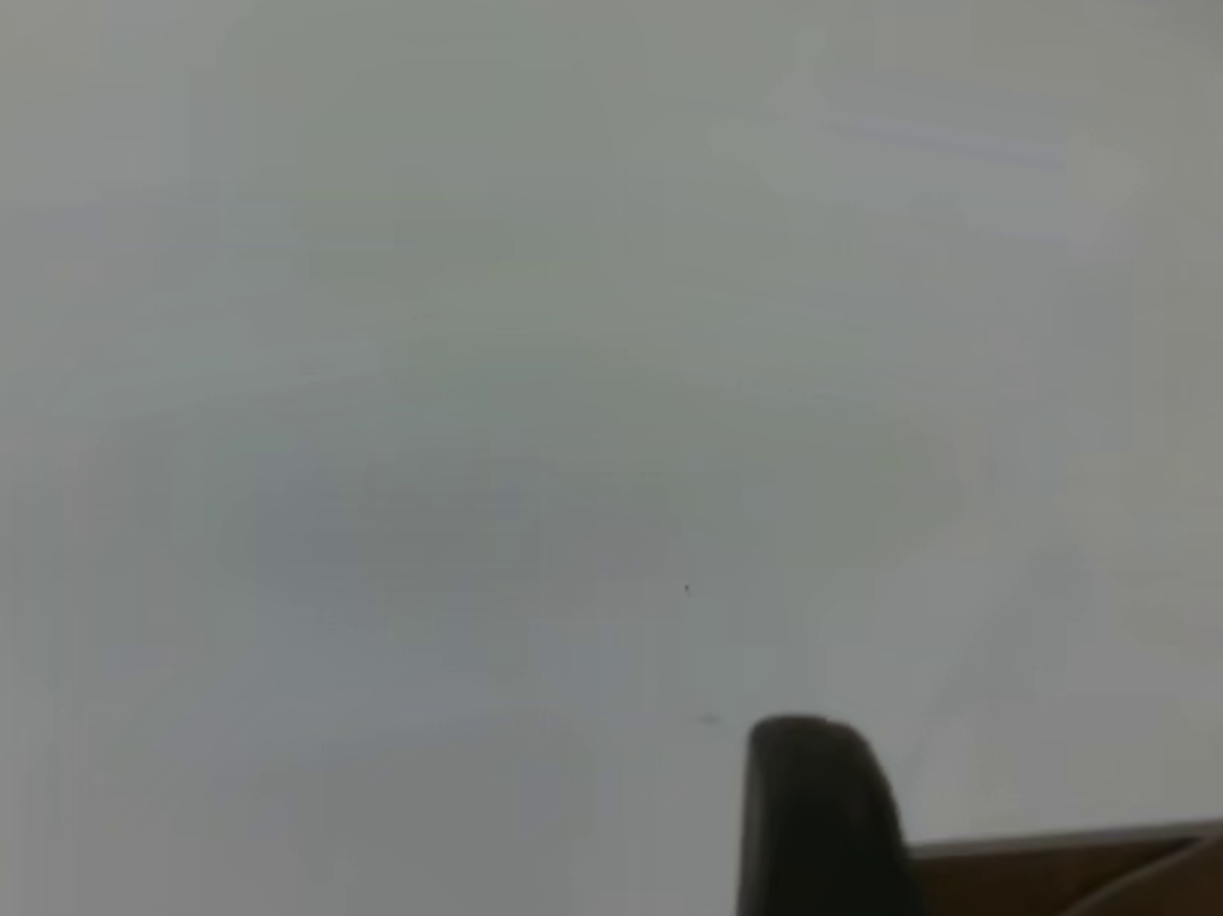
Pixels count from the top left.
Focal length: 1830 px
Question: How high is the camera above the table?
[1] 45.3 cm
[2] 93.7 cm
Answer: 1

